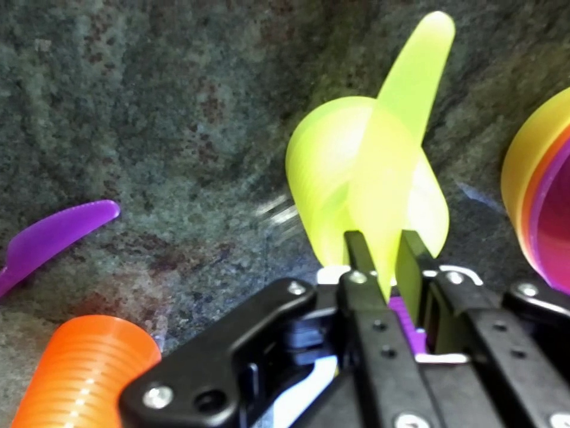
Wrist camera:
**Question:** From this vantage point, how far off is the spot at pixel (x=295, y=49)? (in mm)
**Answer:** roughly 222 mm

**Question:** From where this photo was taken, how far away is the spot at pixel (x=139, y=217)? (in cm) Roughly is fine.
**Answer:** roughly 26 cm

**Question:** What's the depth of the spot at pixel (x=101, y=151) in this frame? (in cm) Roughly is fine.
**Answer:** roughly 24 cm

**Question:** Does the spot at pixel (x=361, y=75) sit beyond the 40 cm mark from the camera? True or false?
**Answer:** false

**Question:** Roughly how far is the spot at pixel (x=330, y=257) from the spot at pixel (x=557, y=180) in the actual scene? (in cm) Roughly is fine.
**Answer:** roughly 16 cm

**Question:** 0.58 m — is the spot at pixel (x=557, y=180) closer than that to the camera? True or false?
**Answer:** true

